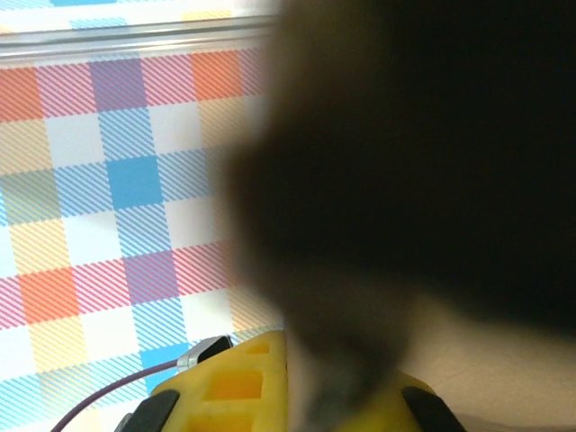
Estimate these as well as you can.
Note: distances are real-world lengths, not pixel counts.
how far away is pixel x=34, y=100 from pixel x=201, y=70
A rough figure will do.

~29 cm

Tell me how far into the scene pixel x=204, y=258 sits, measured from the camera. A rough figure will do.

~65 cm

Not the pixel distance, the real one: how far is pixel x=84, y=329 from pixel x=176, y=177? A rough figure will do.

~31 cm

Distance of pixel x=34, y=100 from the lens? A rough figure will do.

~60 cm

Quick check: how far is pixel x=75, y=359 from pixel x=24, y=390? A rough figure will do.

~9 cm

Depth estimate for pixel x=84, y=329, please. A rough figure will do.

~62 cm

